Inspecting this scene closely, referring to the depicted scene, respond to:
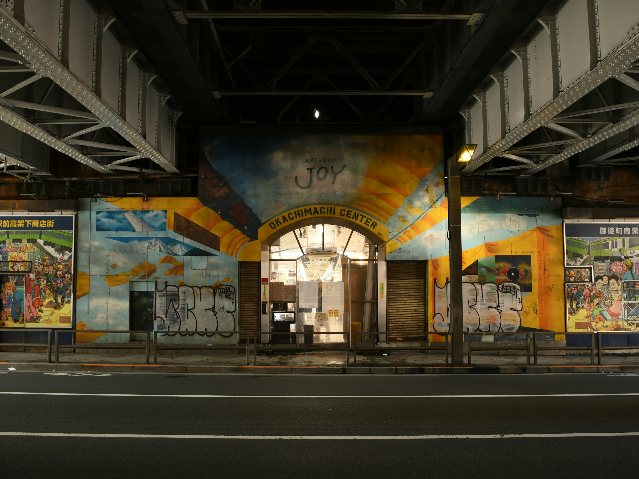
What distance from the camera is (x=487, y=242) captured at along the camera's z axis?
16119mm

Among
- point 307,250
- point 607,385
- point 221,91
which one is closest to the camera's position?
point 607,385

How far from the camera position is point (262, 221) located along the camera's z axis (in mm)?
16018

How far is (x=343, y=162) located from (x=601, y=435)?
11667 mm

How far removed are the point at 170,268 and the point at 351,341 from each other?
6809mm

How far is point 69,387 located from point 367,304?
9640mm

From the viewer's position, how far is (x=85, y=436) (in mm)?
6117

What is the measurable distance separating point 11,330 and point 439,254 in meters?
14.7

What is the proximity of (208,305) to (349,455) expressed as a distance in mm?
11140

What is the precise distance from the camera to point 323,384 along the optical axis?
10008 millimetres

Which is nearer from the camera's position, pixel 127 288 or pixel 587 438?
pixel 587 438

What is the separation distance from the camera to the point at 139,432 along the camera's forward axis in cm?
626

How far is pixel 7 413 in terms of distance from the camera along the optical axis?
23.8 ft

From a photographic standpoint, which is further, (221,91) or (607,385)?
(221,91)

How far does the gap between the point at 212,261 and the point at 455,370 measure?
343 inches

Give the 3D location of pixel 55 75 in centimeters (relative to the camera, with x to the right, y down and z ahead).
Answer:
(-486, -302, 837)

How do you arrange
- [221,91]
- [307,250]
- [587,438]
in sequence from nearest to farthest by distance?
[587,438] → [221,91] → [307,250]

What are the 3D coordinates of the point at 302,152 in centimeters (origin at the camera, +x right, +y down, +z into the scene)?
(-60, -311, 1616)

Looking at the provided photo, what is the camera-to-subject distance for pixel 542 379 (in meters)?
10.9

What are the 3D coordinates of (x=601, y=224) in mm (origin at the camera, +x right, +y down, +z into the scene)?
(10090, -520, 16302)

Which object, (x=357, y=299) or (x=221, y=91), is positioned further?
(x=357, y=299)

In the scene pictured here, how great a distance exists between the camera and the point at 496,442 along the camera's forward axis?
5.90m

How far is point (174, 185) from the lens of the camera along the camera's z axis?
16.3m
